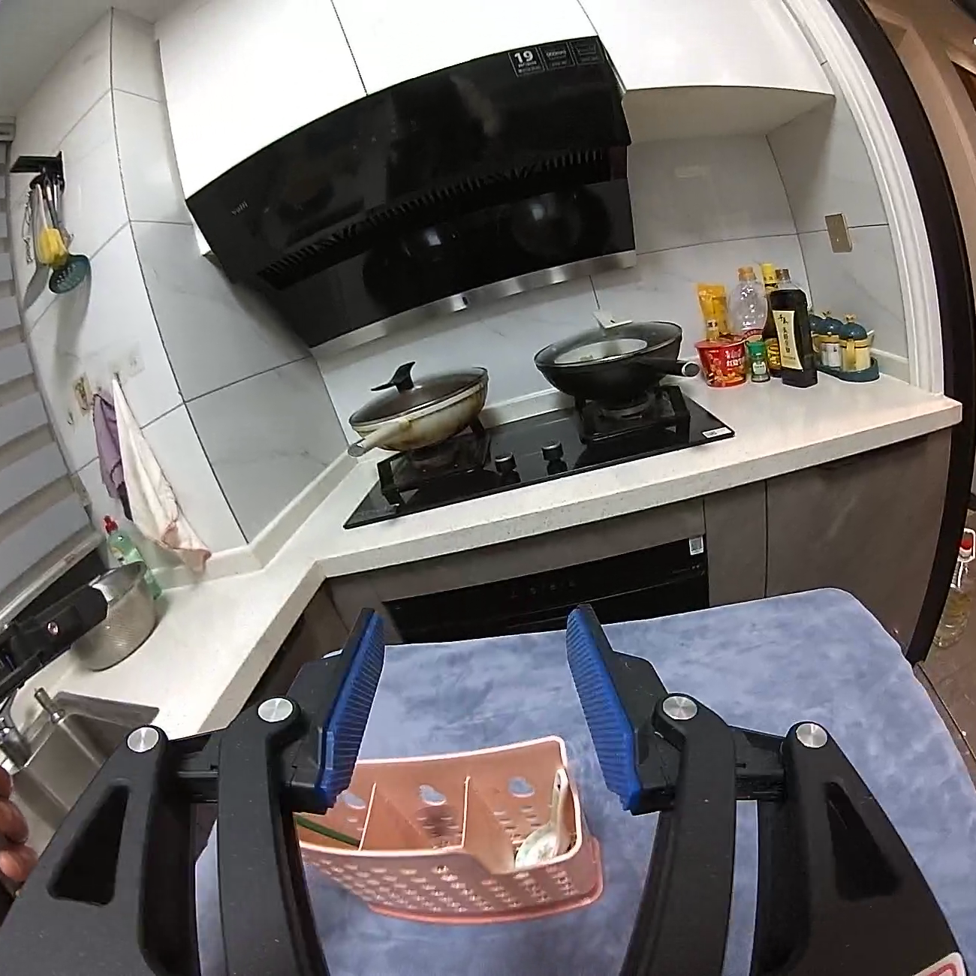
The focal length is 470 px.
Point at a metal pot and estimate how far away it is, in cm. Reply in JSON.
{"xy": [423, 411], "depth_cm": 89.0}
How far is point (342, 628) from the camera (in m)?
0.857
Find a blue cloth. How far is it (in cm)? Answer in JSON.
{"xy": [777, 662], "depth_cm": 35.2}
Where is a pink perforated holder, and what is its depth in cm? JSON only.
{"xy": [439, 828], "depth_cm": 26.6}
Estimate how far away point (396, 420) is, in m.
0.889
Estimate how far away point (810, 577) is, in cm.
72.1
